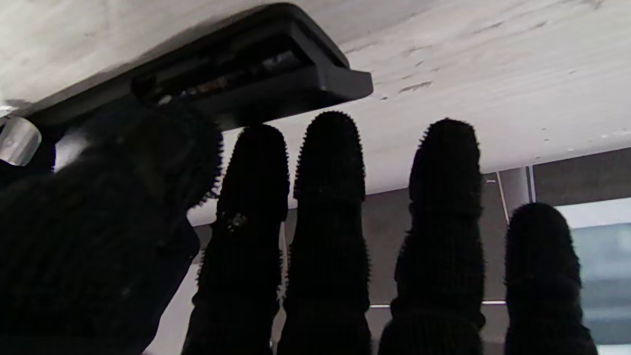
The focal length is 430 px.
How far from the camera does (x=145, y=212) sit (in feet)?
0.210

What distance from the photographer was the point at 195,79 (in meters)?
0.111

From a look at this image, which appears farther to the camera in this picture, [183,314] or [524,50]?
[183,314]

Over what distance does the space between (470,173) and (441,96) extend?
0.079 m

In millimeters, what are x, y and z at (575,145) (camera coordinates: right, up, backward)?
(214, 27, -354)

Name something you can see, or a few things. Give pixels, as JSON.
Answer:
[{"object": "remote control", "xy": [244, 69]}]

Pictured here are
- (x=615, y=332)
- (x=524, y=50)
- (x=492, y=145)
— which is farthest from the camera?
(x=615, y=332)

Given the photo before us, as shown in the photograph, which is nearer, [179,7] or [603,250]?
[179,7]

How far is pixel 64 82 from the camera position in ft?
0.416

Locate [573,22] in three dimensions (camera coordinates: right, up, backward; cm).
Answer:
(8.0, 4.8, -13.1)

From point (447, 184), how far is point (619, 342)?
50.3 centimetres

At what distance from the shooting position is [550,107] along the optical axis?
0.743ft

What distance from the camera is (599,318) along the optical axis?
48.8 cm

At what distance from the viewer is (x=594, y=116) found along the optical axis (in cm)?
25.9

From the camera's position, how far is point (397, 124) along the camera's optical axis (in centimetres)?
22.4

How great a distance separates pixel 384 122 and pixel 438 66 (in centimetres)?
6.7

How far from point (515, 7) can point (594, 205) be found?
0.466 metres

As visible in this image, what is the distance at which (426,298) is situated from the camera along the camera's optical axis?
109 millimetres
